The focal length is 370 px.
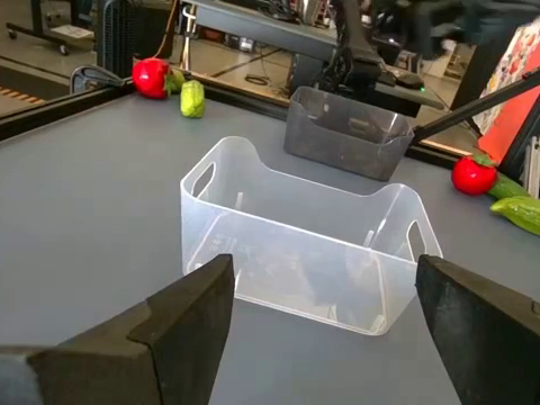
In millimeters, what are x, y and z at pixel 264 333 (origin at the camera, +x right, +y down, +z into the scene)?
(-4, 99, 275)

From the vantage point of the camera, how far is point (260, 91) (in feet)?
2.601

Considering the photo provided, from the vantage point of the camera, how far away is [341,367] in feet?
0.859

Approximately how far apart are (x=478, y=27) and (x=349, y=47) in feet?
0.859

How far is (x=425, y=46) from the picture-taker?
0.439 m

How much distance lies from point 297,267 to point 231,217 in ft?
0.201

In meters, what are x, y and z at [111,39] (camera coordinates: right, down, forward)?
(-0.615, -0.635, 1.463)

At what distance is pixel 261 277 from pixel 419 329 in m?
0.149

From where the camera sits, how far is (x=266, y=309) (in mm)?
295

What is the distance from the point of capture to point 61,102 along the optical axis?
51.4 centimetres

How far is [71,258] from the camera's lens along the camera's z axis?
30.1 centimetres

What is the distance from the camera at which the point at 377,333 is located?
28.9 centimetres

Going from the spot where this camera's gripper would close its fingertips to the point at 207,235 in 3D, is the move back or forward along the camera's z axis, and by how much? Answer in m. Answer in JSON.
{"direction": "forward", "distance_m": 0.161}

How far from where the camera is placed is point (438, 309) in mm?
90

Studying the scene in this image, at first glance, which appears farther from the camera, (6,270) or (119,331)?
(6,270)

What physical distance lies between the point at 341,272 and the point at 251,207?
0.172 m

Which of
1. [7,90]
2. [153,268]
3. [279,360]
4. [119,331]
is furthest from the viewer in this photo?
[7,90]

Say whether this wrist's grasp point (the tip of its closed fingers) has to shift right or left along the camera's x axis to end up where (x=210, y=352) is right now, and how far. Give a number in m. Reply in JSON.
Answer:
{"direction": "left", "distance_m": 0.031}

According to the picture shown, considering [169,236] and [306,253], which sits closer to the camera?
[306,253]

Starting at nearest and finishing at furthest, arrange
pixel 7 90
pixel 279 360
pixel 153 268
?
pixel 279 360 < pixel 153 268 < pixel 7 90

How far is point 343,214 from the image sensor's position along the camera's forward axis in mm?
390

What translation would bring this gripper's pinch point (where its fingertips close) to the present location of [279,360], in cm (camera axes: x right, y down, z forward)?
(-1.1, 9.2, 14.9)

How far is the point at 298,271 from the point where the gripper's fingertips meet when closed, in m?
0.164

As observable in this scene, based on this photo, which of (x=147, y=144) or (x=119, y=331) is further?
(x=147, y=144)

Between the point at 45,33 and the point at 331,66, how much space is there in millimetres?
4134

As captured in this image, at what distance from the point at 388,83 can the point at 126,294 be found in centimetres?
93.7

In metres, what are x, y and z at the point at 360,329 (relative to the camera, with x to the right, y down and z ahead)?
(0.074, 0.103, 0.290)
